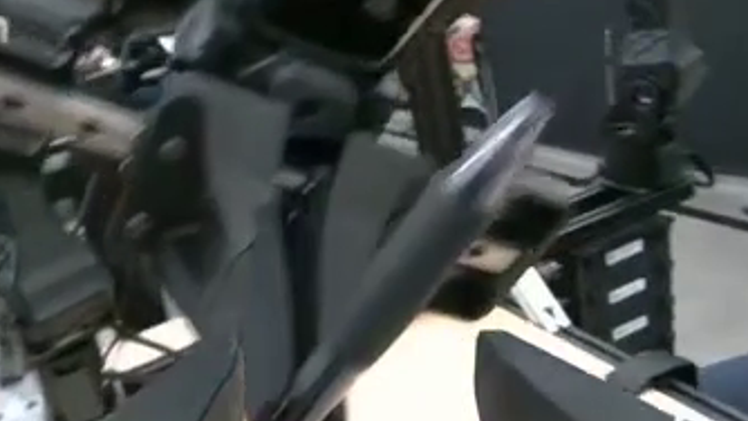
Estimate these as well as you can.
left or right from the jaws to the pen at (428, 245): right
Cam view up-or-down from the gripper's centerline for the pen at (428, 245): up
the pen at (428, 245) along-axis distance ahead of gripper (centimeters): 1.5
